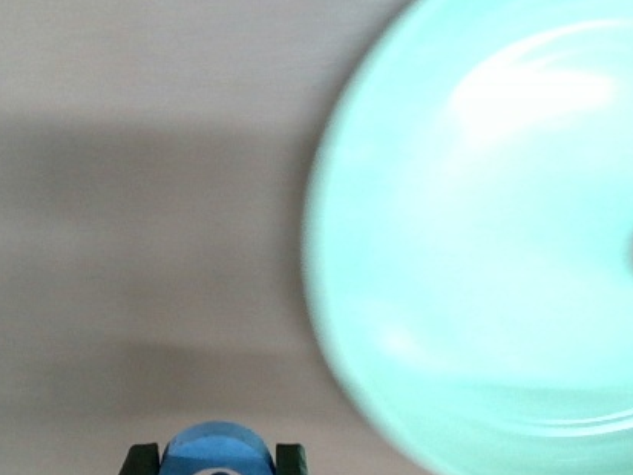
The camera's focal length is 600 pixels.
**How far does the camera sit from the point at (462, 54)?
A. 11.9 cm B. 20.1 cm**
B.

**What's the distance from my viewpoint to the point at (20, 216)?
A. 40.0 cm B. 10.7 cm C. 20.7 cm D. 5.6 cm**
C.

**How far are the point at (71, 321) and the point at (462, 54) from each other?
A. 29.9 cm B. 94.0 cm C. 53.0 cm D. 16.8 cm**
D.

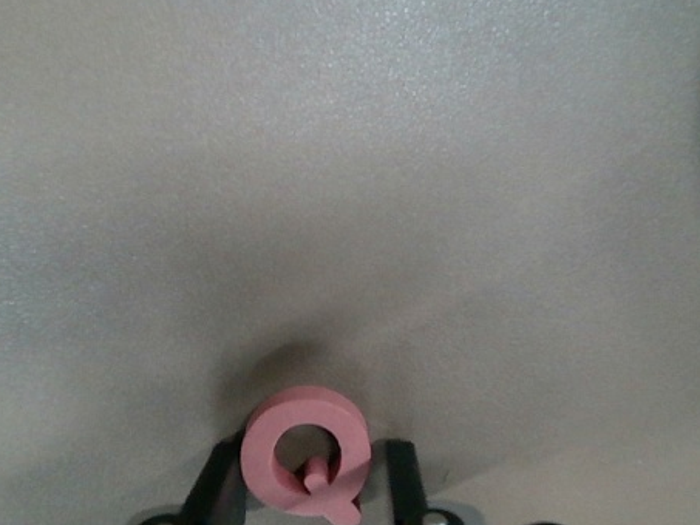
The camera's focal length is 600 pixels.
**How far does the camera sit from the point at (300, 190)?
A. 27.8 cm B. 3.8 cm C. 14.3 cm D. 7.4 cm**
C.

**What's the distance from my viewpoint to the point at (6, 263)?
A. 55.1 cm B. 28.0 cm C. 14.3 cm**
C.

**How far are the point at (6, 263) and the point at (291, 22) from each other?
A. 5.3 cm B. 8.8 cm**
B.

